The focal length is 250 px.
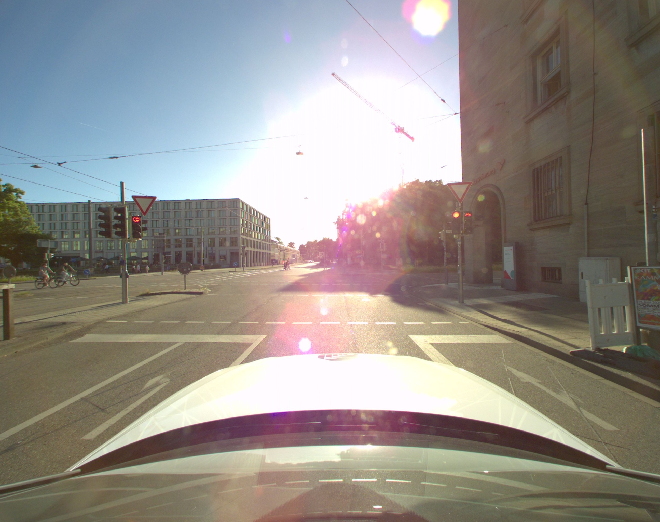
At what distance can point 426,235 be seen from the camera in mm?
43395

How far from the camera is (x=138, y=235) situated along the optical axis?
29.4 ft

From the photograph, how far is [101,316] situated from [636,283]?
11546 millimetres

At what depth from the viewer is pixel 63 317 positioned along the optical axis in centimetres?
692

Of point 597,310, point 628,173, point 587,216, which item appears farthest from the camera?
point 587,216

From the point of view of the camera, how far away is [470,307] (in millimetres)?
7765

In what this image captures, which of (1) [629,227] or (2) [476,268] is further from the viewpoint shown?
(2) [476,268]

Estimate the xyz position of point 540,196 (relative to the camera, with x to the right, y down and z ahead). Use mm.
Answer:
(7568, -2295, 9079)

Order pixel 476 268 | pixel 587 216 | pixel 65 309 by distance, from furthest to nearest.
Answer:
1. pixel 476 268
2. pixel 65 309
3. pixel 587 216

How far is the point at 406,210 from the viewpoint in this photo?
43482 millimetres

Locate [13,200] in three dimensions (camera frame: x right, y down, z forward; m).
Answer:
(-52.67, -9.54, 40.47)

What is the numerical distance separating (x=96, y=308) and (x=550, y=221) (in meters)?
15.5

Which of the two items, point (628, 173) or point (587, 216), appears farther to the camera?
point (587, 216)

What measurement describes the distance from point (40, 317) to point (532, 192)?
16.6m

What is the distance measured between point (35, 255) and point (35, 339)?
174 feet

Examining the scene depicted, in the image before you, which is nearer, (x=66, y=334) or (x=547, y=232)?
(x=66, y=334)

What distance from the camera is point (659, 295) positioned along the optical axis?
3.43 metres

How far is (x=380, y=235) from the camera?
42999 millimetres

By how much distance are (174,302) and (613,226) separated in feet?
46.1

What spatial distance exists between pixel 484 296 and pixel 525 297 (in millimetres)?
1278

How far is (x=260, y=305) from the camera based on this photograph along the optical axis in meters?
8.83

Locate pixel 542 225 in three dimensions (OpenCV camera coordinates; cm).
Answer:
(740, -118, 880)

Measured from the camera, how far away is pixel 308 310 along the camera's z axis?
311 inches
